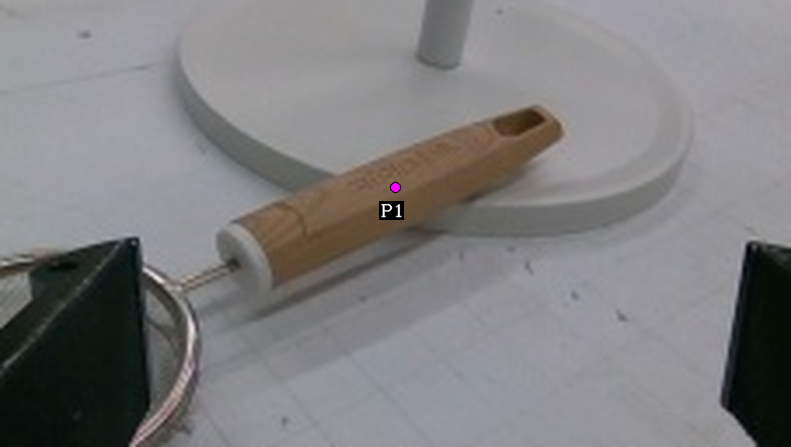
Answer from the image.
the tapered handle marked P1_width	0.8 inches.
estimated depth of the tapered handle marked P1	8.2 inches.
